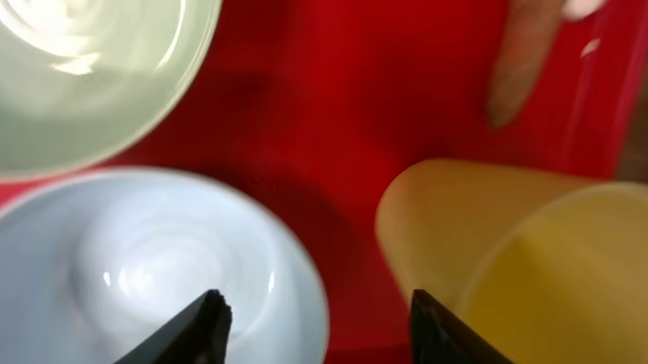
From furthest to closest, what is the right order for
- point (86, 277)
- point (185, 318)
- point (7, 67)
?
point (86, 277) → point (7, 67) → point (185, 318)

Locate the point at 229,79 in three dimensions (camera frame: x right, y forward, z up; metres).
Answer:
(-0.039, 0.147, 0.042)

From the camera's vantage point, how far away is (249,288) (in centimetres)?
17.1

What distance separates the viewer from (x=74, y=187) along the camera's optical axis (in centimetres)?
13.2

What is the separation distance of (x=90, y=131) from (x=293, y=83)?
79 mm

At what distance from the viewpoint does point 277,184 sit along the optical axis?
16.2 cm

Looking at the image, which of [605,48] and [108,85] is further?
[605,48]

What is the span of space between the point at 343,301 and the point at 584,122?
0.15 metres

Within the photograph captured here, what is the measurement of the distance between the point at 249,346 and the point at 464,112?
0.508 ft

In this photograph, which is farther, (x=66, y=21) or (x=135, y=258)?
(x=135, y=258)

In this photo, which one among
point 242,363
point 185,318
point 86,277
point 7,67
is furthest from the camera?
point 242,363

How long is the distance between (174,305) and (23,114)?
9.9 cm

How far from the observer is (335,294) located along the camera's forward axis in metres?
0.18

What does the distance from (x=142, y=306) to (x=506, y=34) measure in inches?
7.94

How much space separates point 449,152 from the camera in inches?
6.88

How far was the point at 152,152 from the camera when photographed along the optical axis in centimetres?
14.8

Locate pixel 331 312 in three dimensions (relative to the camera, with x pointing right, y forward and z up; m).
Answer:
(0.004, 0.184, -0.068)

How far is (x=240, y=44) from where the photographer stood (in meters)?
0.14

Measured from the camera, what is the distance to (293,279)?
169 mm

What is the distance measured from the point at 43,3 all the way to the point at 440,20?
0.512 ft

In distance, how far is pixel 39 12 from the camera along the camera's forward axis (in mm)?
127

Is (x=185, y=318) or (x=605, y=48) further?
(x=605, y=48)

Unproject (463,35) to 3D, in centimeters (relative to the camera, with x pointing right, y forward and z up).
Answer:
(6.3, 16.2, 6.6)
